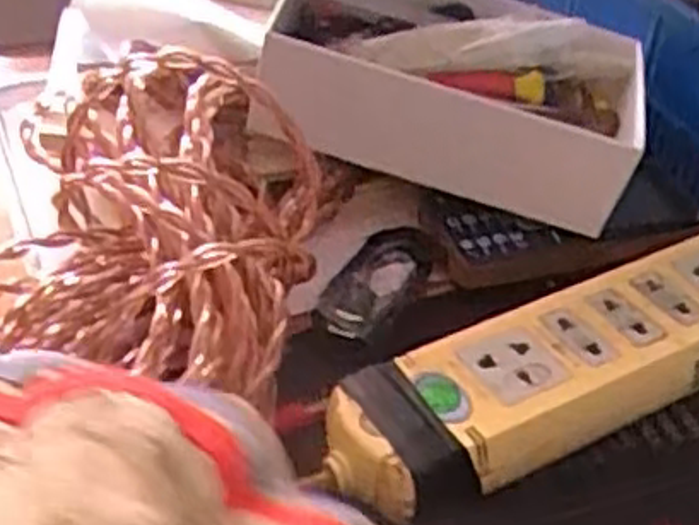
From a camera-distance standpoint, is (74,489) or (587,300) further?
(587,300)

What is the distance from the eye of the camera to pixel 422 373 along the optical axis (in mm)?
385

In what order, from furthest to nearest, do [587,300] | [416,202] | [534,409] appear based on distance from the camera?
[416,202] → [587,300] → [534,409]

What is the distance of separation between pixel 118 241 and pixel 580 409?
0.646 feet

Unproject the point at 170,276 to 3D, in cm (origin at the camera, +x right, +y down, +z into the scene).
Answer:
(-6.4, 0.5, 36.7)

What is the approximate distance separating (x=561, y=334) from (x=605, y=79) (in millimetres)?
160

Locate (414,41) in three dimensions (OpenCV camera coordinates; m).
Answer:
(0.031, -0.105, 0.486)

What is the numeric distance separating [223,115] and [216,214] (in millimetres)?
74

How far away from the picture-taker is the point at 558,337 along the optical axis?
0.402 metres

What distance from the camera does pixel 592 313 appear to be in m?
0.409

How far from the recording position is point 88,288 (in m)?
0.417

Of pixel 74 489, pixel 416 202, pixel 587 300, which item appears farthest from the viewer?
pixel 416 202

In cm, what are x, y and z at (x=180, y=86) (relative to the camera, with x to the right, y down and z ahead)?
(-8.1, -8.5, 49.4)

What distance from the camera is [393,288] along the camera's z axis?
463 mm

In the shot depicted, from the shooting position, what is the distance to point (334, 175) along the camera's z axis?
0.463 m

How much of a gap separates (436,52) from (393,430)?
7.80 inches

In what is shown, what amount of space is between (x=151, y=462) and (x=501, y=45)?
0.324m

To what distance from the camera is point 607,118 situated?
496mm

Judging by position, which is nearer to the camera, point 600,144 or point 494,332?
point 494,332

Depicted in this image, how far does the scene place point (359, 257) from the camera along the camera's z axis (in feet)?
1.562

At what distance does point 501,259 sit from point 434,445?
0.428ft

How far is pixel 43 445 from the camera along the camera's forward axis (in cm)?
22.7

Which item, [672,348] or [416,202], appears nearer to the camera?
[672,348]
